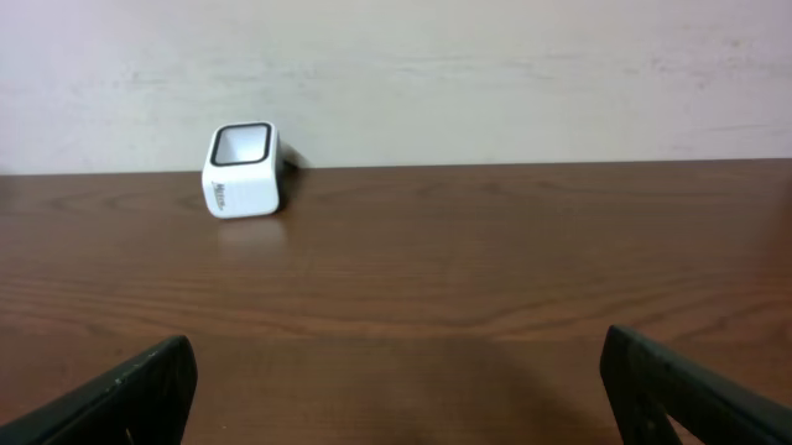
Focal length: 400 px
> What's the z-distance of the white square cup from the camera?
46.3 cm
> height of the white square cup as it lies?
9.0 cm
